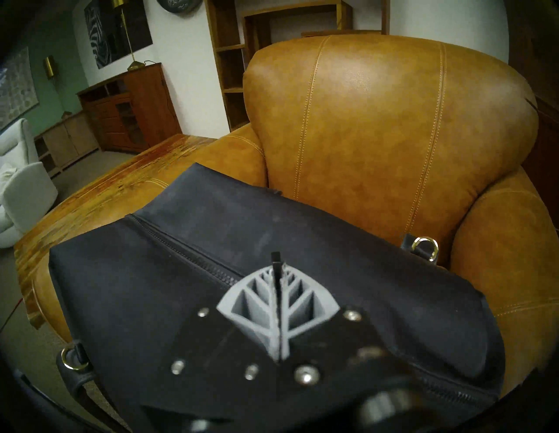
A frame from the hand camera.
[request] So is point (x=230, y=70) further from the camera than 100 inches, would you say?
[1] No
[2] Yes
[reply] 1
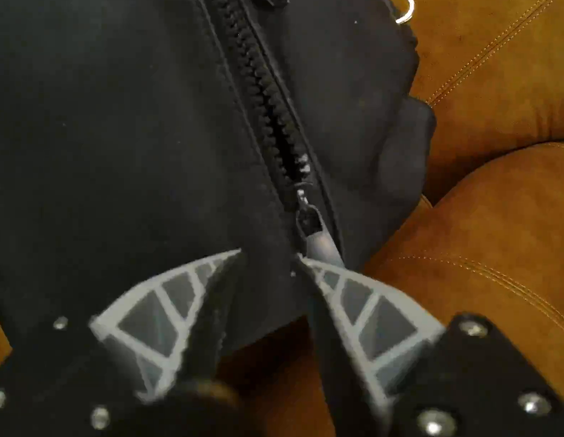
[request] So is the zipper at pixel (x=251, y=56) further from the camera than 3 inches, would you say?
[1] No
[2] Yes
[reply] 2
